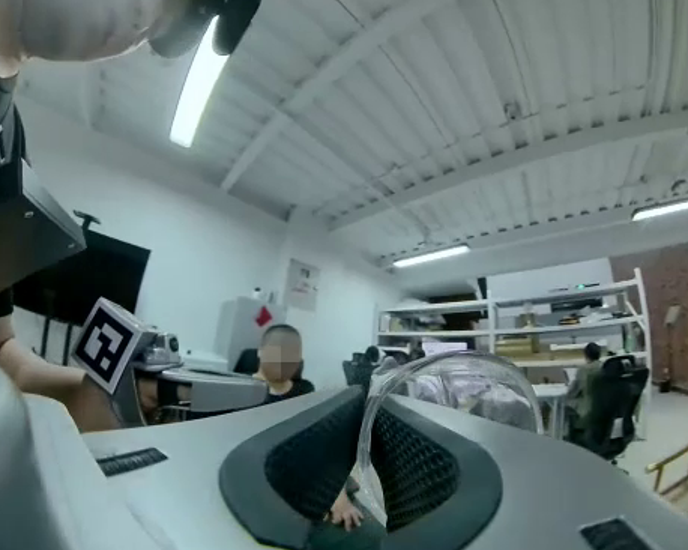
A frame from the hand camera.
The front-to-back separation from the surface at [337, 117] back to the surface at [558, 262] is 115 centimeters.
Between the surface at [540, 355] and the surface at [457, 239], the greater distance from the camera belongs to the surface at [457, 239].
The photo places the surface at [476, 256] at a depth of 477 centimeters.
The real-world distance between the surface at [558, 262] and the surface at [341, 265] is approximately 453 centimeters.
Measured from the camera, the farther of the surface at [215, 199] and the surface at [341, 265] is the surface at [341, 265].
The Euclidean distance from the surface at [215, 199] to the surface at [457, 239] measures 460 centimeters.
